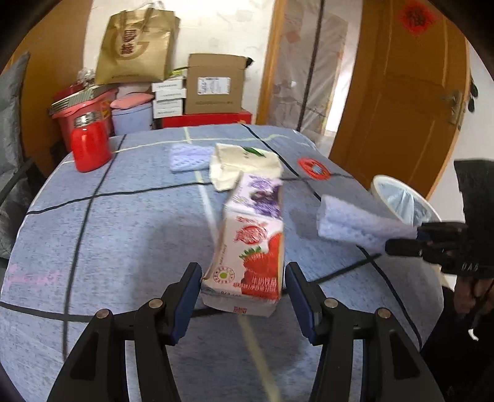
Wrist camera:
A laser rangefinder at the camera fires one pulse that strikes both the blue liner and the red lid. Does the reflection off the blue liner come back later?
Yes.

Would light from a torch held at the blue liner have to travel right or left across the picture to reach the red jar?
Left.

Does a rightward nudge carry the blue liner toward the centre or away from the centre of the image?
Away from the centre.

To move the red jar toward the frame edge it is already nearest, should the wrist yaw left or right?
Right.

